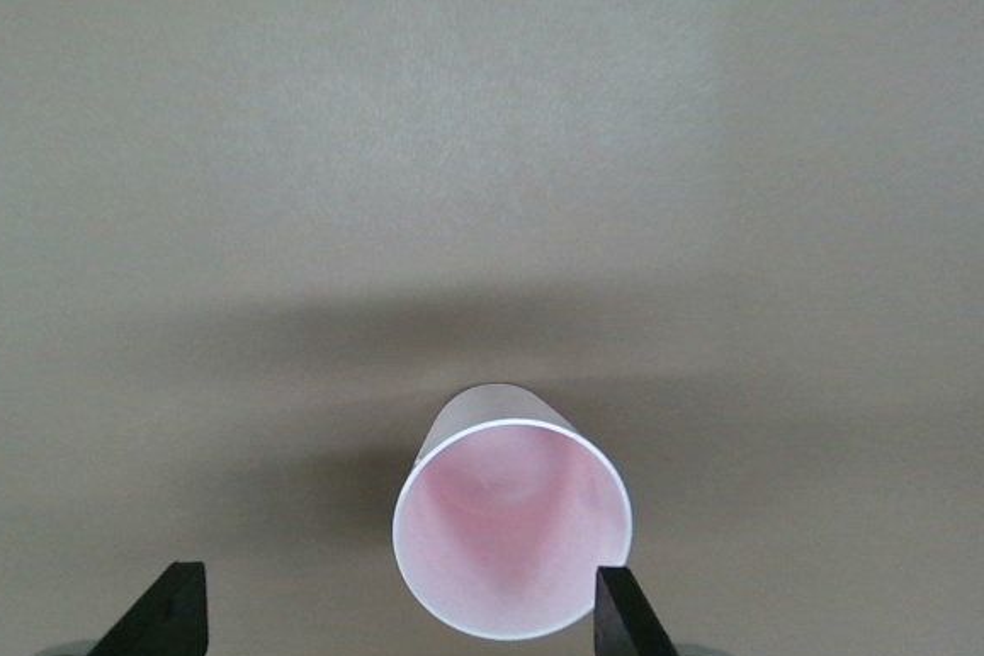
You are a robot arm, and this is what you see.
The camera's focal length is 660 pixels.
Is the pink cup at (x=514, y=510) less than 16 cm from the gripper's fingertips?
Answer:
Yep.
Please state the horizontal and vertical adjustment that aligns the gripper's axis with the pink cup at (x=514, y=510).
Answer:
Right 4.0 cm; down 2.5 cm.
